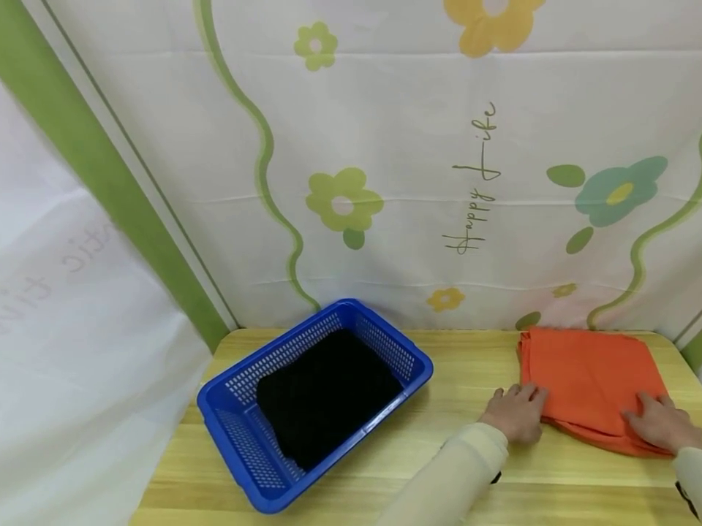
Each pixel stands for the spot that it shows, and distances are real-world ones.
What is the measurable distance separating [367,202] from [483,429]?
392 mm

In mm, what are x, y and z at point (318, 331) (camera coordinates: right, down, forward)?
(-66, 161, 726)

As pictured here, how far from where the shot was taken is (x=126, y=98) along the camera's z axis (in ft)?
1.530

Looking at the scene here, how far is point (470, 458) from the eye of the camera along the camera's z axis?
37.8cm

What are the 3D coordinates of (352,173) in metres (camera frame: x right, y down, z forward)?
(0.004, -0.144, 0.493)

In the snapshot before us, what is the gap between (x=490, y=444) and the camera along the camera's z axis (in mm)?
413

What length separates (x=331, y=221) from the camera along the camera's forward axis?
0.567 meters

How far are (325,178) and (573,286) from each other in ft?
1.736

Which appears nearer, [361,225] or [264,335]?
[361,225]

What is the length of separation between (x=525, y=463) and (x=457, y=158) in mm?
562

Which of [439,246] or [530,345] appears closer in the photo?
[439,246]

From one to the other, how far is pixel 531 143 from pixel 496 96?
0.277 feet

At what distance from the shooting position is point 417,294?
2.264 ft

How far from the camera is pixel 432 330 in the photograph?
78.3 centimetres

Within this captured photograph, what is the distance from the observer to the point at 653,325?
682 mm

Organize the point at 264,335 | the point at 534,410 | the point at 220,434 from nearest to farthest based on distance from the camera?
1. the point at 534,410
2. the point at 220,434
3. the point at 264,335

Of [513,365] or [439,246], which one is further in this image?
[513,365]

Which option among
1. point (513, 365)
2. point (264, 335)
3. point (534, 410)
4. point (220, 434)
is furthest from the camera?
point (264, 335)

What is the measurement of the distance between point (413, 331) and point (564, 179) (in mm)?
491

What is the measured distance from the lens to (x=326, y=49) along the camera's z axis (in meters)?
0.387

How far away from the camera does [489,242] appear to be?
1.847ft

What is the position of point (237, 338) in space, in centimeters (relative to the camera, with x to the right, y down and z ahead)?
(-27.1, 20.2, 85.6)

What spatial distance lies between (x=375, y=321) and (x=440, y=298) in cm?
14.7
